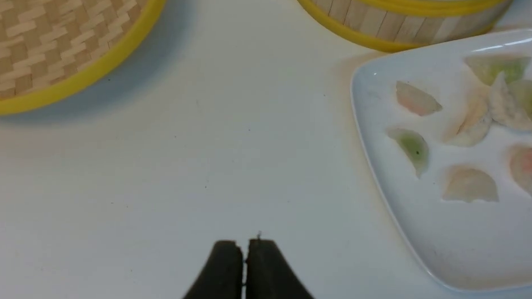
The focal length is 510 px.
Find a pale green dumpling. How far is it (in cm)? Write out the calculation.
Position in the image: (485, 65)
Edges: (471, 70), (525, 70)
Size in pixels = 525 - 471 = 54 px
Actual size ~ 5.4 cm
Distance = focal length * actual size / size in pixels = 510 * 5.4 / 54 = 51.0 cm
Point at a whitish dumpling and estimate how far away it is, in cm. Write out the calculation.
Position in the image: (415, 99)
Edges: (396, 90), (437, 111)
Size in pixels = sqrt((437 - 396)**2 + (111 - 90)**2) = 46 px
Actual size ~ 4.3 cm
Distance = focal length * actual size / size in pixels = 510 * 4.3 / 46 = 47.7 cm
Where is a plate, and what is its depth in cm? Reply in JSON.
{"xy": [513, 242], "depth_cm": 44.4}
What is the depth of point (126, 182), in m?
0.464
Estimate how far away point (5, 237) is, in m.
0.439
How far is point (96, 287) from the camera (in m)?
0.422
